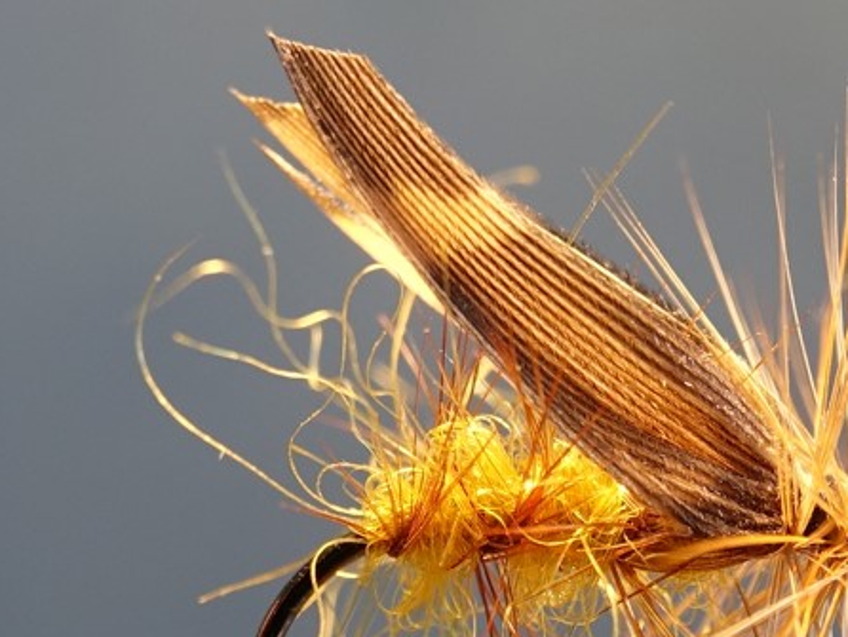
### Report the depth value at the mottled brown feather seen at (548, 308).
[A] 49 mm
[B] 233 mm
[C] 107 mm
[A]

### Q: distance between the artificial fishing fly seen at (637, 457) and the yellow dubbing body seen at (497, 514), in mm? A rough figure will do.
5 mm

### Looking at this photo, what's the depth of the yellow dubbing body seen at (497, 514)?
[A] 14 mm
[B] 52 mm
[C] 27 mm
[B]

